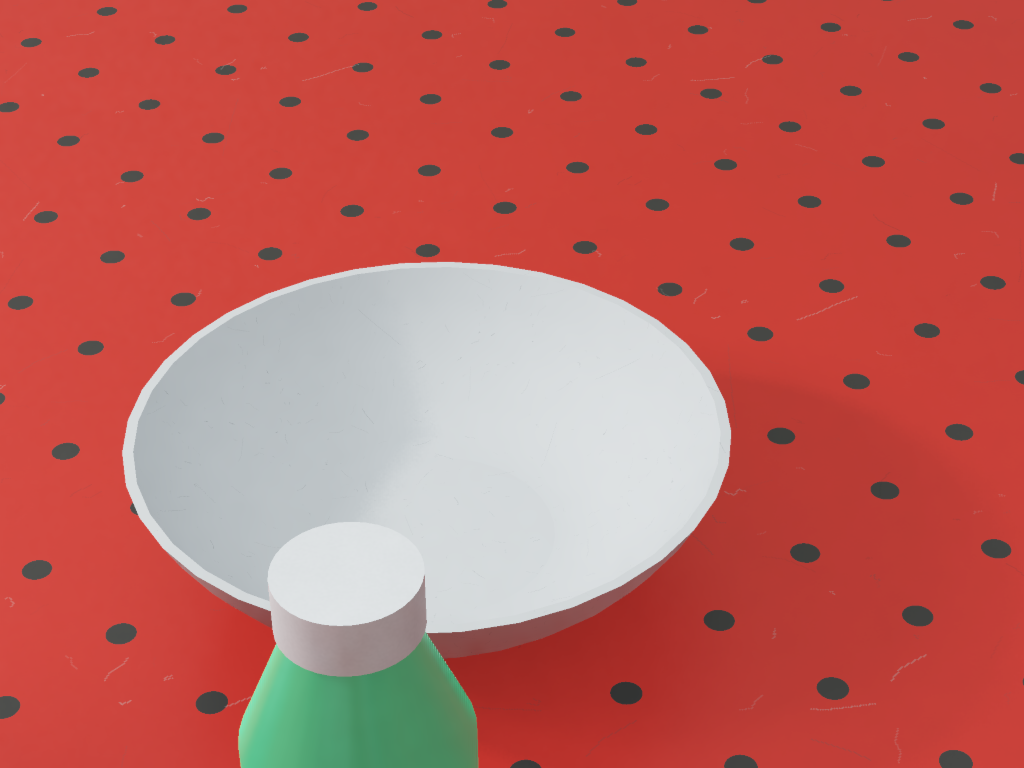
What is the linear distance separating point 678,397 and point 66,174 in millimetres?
293

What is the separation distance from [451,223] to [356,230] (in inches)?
1.37

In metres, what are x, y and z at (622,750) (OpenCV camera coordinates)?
(0.029, 0.097, 0.557)

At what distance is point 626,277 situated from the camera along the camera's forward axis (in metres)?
0.740

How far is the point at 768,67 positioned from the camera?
0.866m

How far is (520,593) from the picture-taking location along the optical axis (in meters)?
0.601

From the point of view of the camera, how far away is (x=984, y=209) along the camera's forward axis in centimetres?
77.5

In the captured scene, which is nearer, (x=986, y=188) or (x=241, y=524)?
(x=241, y=524)

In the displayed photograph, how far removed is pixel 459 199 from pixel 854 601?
25.2 centimetres

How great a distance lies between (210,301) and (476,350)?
4.51 inches

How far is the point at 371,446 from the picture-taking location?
2.152 feet

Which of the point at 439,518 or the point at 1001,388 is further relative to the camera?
the point at 1001,388

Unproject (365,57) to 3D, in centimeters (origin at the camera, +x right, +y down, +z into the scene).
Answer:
(-6.1, -13.6, 87.6)

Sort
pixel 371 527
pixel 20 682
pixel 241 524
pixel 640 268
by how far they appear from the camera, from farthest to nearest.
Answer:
pixel 640 268, pixel 241 524, pixel 20 682, pixel 371 527

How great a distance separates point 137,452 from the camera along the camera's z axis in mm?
594

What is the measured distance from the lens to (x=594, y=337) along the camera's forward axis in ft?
2.144

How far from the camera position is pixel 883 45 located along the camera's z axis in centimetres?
88.0
